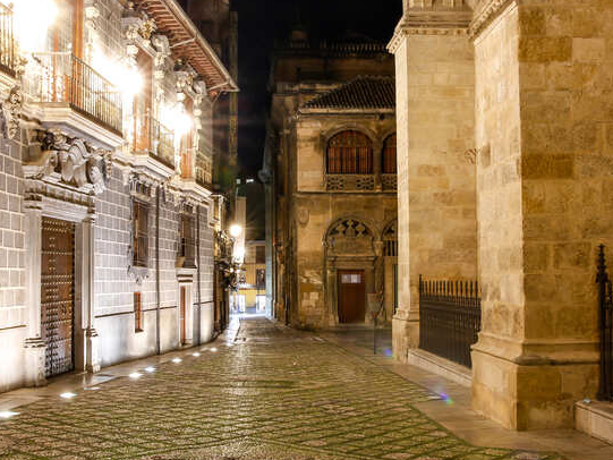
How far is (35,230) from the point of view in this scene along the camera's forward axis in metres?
11.8

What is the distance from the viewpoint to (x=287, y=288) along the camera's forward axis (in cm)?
3621

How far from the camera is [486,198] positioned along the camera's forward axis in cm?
860

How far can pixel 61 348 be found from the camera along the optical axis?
13.3m

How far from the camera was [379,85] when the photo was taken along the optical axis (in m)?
34.7

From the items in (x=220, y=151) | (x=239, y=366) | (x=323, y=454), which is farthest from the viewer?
(x=220, y=151)

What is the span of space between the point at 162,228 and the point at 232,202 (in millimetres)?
25026

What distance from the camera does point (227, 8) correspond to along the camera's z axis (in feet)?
123

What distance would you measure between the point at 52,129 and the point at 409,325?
7.88 metres

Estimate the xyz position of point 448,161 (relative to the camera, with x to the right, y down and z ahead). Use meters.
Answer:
(2.93, -1.42, 15.58)

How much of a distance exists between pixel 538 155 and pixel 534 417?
8.55ft

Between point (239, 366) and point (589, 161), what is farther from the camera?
point (239, 366)

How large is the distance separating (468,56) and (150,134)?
7.43 metres

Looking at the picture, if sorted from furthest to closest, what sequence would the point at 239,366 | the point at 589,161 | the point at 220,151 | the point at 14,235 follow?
the point at 220,151 → the point at 239,366 → the point at 14,235 → the point at 589,161

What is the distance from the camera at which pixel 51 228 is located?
12955mm

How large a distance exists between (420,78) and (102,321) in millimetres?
8185

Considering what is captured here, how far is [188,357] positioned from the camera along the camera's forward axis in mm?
17487

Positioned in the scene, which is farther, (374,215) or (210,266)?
(374,215)

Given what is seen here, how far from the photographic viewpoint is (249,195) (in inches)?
2379

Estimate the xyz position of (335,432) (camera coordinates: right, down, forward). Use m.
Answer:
(0.30, 2.06, 7.59)

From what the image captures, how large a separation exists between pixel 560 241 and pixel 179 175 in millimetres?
14778

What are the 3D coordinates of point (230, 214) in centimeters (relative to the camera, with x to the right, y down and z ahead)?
(-445, -89, 4338)

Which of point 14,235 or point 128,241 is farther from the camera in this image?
point 128,241
